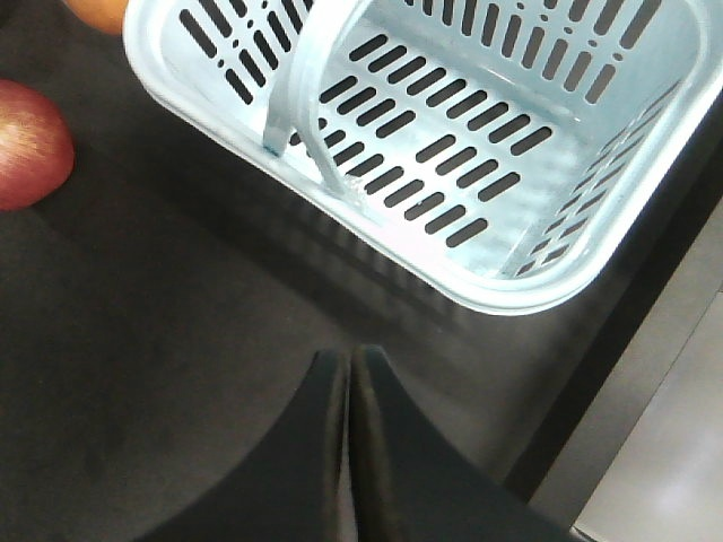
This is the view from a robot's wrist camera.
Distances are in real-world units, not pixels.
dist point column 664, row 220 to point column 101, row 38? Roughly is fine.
46 centimeters

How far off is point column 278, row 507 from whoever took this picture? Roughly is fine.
6 centimeters

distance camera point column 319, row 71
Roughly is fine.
18 centimeters

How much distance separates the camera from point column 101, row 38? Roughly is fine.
49 centimeters

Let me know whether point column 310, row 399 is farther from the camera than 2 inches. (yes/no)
Yes

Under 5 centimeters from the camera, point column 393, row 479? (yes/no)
No

